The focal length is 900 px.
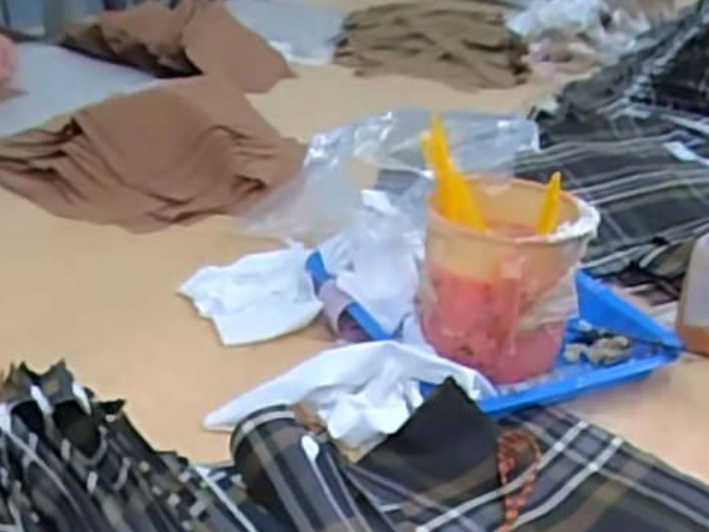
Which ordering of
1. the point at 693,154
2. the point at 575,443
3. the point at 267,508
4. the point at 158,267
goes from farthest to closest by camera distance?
the point at 693,154 > the point at 158,267 > the point at 575,443 > the point at 267,508

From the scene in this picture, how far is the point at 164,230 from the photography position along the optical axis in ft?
2.99

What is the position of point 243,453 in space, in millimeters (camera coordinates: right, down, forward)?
(-60, 103, 501)

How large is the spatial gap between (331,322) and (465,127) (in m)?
0.19

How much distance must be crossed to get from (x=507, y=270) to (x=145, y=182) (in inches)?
18.38

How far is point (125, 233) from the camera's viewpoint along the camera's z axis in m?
0.89

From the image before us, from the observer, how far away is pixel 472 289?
637 millimetres

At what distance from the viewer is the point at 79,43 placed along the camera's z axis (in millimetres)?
1435

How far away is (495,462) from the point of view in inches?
22.87

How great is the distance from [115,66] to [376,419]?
976 mm

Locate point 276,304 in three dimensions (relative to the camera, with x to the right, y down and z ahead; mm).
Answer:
(-65, 32, 759)

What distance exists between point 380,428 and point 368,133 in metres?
0.21

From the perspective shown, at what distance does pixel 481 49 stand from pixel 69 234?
33.27 inches

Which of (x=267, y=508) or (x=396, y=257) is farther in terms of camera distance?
(x=396, y=257)

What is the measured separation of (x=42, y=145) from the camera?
1007mm

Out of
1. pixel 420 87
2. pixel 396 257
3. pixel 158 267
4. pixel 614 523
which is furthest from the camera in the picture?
pixel 420 87

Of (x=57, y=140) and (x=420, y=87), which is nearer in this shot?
(x=57, y=140)

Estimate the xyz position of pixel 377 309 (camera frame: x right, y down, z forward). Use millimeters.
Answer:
(19, 35, 722)

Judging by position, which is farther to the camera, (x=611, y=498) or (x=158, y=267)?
(x=158, y=267)

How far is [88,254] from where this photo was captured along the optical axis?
0.85 m

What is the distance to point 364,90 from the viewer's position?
4.975 feet

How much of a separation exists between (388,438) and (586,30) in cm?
144.4

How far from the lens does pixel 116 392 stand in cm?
65.6
